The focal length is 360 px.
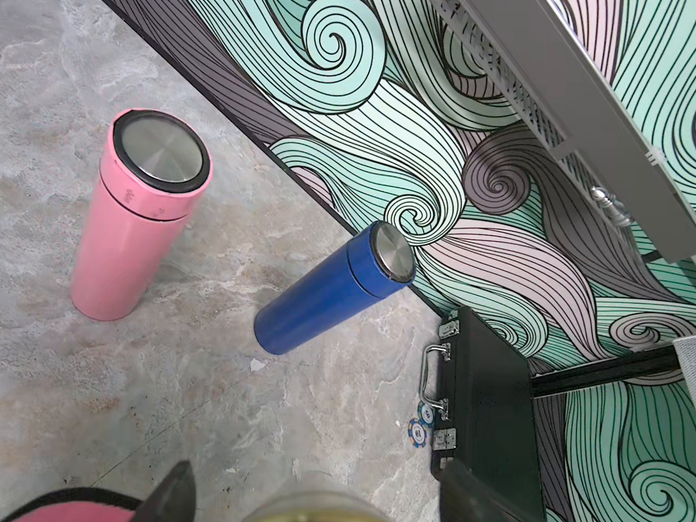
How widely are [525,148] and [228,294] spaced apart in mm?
475

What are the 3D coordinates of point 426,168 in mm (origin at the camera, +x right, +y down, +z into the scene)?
(129, -144, 622)

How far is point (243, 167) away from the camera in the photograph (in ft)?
1.871

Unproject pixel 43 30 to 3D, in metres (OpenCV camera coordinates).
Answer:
(-0.397, -0.282, 0.441)

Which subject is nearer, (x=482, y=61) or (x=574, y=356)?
(x=482, y=61)

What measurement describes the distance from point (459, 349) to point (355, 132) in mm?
398

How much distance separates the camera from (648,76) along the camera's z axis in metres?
0.465

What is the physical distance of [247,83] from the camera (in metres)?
0.596

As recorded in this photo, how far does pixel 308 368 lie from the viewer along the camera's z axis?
1.608 feet

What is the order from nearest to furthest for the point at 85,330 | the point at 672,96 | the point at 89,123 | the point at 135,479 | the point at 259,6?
the point at 135,479, the point at 85,330, the point at 89,123, the point at 672,96, the point at 259,6

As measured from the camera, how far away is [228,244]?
1.604 feet

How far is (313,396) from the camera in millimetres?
478

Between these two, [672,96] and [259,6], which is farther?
[259,6]

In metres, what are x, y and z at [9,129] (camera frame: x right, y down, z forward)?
(-0.371, -0.135, 0.366)

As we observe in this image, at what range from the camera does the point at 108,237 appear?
0.243 meters

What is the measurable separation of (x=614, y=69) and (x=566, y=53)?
18.6 cm

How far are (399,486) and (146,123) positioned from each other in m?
0.517

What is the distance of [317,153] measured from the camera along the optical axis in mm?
649

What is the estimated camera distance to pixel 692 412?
2.109 ft

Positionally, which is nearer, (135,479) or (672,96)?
(135,479)

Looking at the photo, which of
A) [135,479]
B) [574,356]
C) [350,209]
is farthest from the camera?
[574,356]

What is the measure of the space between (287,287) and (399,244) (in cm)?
23.4

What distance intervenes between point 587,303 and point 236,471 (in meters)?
0.665
